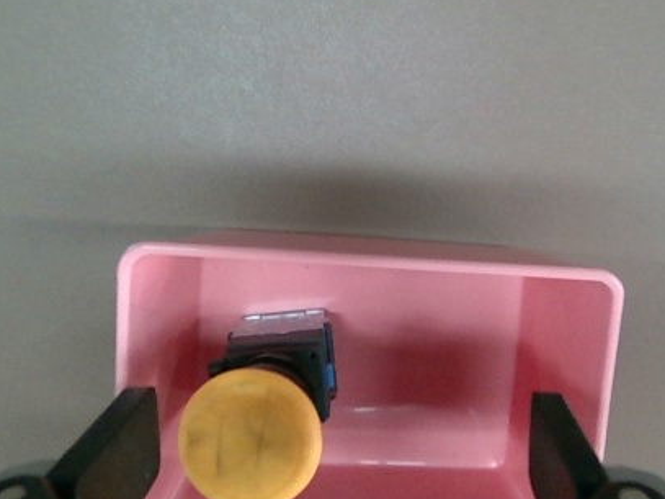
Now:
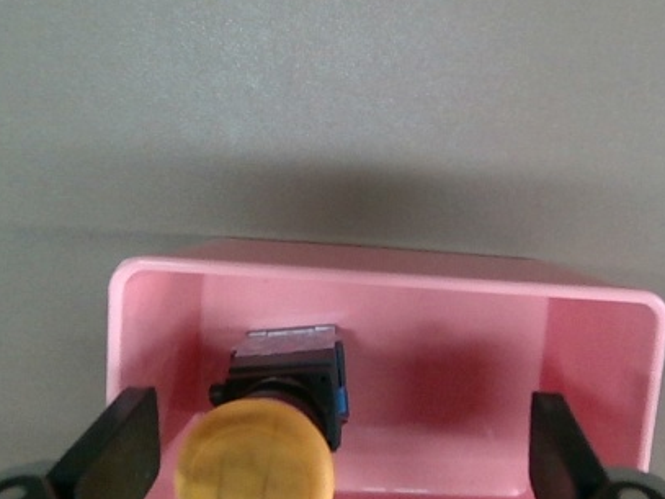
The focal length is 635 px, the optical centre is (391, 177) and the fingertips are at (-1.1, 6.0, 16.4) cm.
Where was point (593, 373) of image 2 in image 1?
[560, 348]
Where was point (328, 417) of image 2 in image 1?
[318, 390]
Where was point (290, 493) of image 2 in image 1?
[282, 451]
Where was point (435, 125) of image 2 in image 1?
[415, 123]
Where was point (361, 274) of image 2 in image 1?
[349, 256]
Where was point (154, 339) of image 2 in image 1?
[157, 321]
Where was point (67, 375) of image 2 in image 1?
[77, 358]
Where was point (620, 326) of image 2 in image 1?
[582, 303]
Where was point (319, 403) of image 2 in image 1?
[309, 377]
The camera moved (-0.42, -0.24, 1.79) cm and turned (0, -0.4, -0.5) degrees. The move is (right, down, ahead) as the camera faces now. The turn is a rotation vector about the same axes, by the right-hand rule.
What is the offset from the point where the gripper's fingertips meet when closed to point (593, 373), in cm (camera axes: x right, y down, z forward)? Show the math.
In image 1: (560, 348)
Lens distortion: small
Without the rotation = (560, 348) rotated by (0, 0.4, 0.5) degrees = (563, 350)
Shift in x = 563 − 593 = -30 px
Pixels from centre = 563 − 391 = 172 px
Depth = (focal length × move right − pixels from centre × move ahead) / shift = (635 × (-0.42) − 172 × 1.79) / (-30) = (-266.7 − 307.88) / (-30) = -574.58 / (-30) = 19.2 cm
Right of the camera = (x − centre x) × depth / focal length = (593 − 391) × 19.2 / 635 = 6.1 cm
Down from the camera = (y − centre y) × depth / focal length = (373 − 177) × 19.2 / 635 = 5.9 cm
Offset = (right, down, depth) − fingertips = (6.1, 5.9, 19.2) − (-1.1, 6.0, 16.4) = (7.2, -0.1, 2.8) cm
Would closing now pinch that exact spot? no
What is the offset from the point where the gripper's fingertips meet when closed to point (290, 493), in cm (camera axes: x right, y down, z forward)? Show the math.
In image 1: (282, 451)
Lens distortion: small
Without the rotation = (282, 451) rotated by (0, 0.4, 0.5) degrees = (284, 450)
Shift in y = 450 − 493 = -43 px
Pixels from centre = 450 − 177 = 273 px
Depth = (focal length × move down − pixels from centre × move ahead) / shift = (635 × (-0.24) − 273 × 1.79) / (-43) = (-152.4 − 488.67) / (-43) = -641.07 / (-43) = 14.9 cm
Right of the camera = (x − centre x) × depth / focal length = (290 − 391) × 14.9 / 635 = -2.4 cm
Down from the camera = (y − centre y) × depth / focal length = (493 − 177) × 14.9 / 635 = 7.4 cm
Offset = (right, down, depth) − fingertips = (-2.4, 7.4, 14.9) − (-1.1, 6.0, 16.4) = (-1.3, 1.4, -1.5) cm
Would closing now pinch that exact spot? maybe
